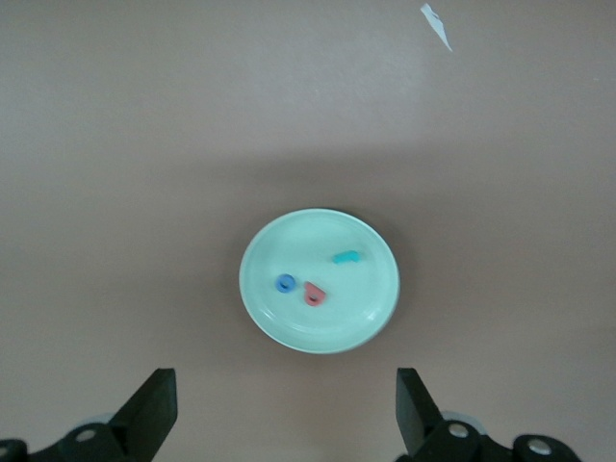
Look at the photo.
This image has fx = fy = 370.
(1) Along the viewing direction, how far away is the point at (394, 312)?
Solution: Maybe 50.4 centimeters.
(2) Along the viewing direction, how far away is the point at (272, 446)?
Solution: Maybe 58.9 centimeters.
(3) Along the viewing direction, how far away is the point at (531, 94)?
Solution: Maybe 40.9 centimeters.
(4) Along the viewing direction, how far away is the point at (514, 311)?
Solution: Maybe 49.3 centimeters.
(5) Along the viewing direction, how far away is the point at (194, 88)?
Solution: Maybe 42.5 centimeters.
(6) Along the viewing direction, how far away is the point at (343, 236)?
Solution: Maybe 46.7 centimeters.
